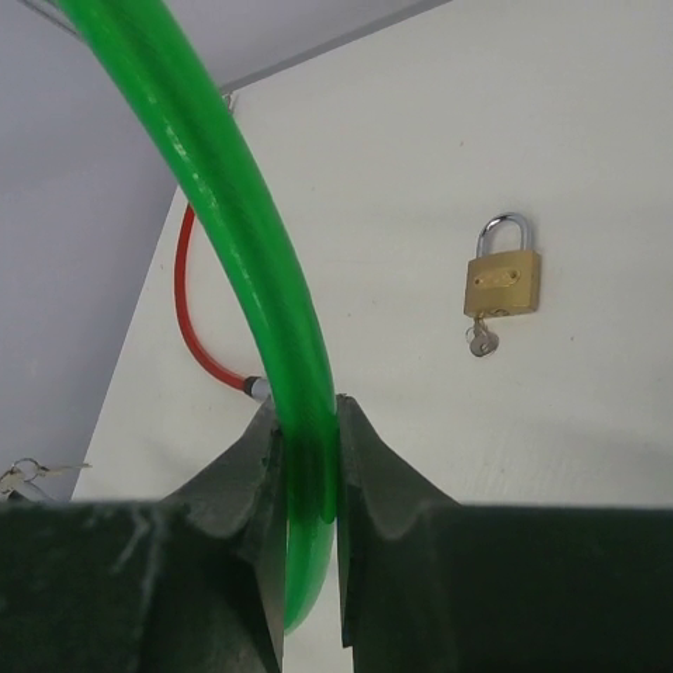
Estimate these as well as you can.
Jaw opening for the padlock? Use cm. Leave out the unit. 4.8
